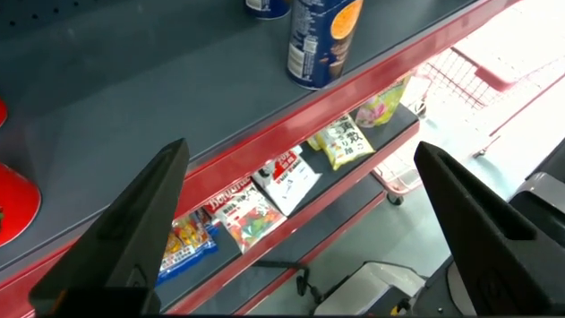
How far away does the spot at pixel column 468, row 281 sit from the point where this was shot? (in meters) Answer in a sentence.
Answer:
Measured from the camera, the spot at pixel column 468, row 281 is 0.093 m away.
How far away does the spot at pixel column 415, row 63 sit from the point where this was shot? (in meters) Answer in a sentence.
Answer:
Measured from the camera, the spot at pixel column 415, row 63 is 0.406 m away.
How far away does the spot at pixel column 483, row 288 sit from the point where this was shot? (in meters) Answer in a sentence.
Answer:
Measured from the camera, the spot at pixel column 483, row 288 is 0.085 m away.
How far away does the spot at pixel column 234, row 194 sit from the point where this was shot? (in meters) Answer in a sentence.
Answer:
Measured from the camera, the spot at pixel column 234, row 194 is 0.657 m away.
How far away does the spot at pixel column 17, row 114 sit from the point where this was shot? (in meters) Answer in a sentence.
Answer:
Measured from the camera, the spot at pixel column 17, row 114 is 0.299 m away.
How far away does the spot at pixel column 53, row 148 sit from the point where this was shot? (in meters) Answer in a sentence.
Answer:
Measured from the camera, the spot at pixel column 53, row 148 is 0.278 m away.
